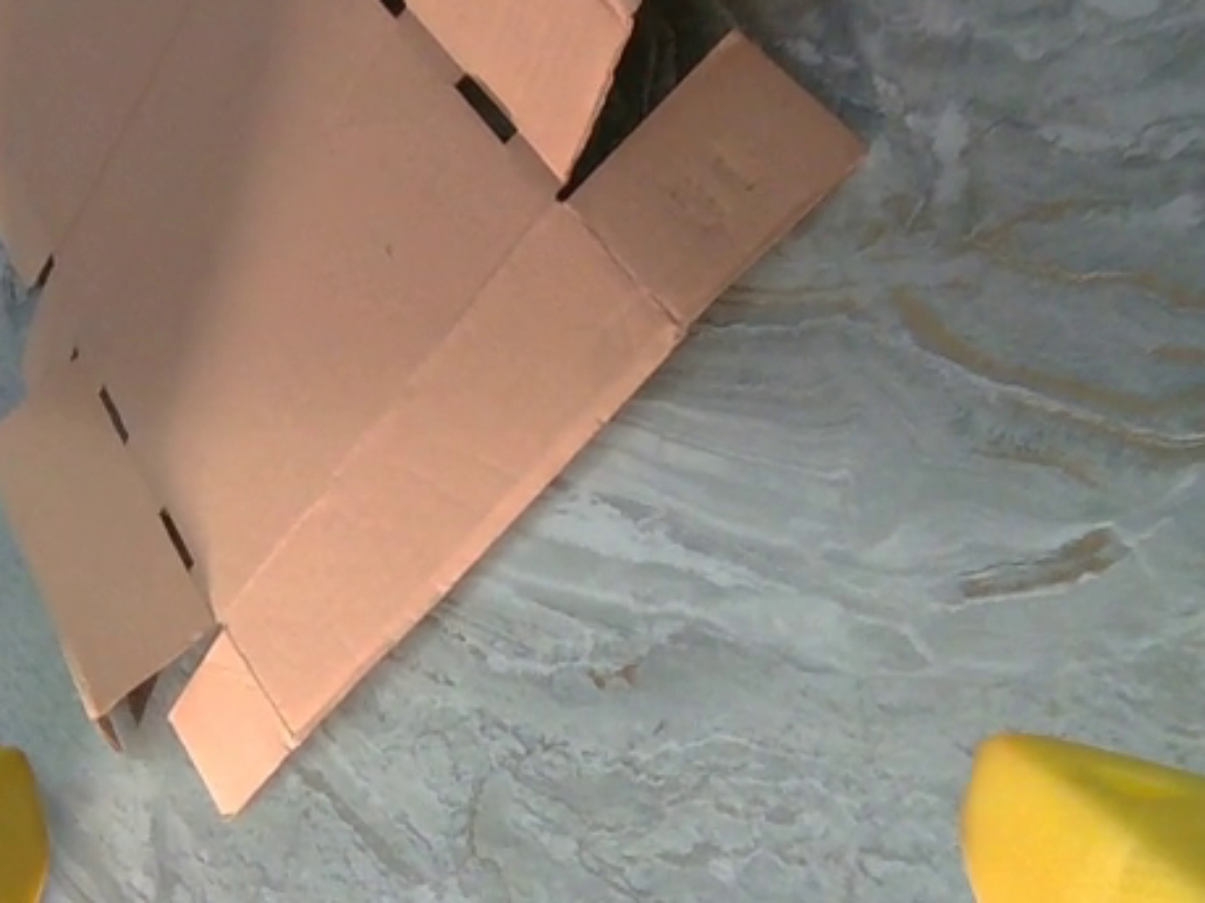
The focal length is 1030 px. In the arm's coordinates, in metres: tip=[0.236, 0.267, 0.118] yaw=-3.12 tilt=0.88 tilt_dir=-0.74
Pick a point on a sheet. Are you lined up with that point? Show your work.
Sheet: at (360, 276)
Where the gripper would land if it went straight down: (900, 670)
Gap right in the image ≈ -0.108 m
Gap up in the image ≈ 0.082 m
Image right, in the arm's axes = (cos(yaw), sin(yaw)) = (cos(-3.12), sin(-3.12)) = (-1.000, -0.022)
Image up, in the arm's axes = (-sin(yaw), cos(yaw)) = (0.022, -1.000)
Move = gap right · image right + gap up · image up = -0.108 · (-1.000, -0.022) + 0.082 · (0.022, -1.000) = (0.110, -0.080) m
Goal = tip + move = (0.236, 0.267) + (0.110, -0.080) = (0.346, 0.187) m
Distance to move = √(0.110² + (-0.080)²) = 0.136 m
Lined up (within 0.02 m)? 0.136 ≥ 0.02, so no
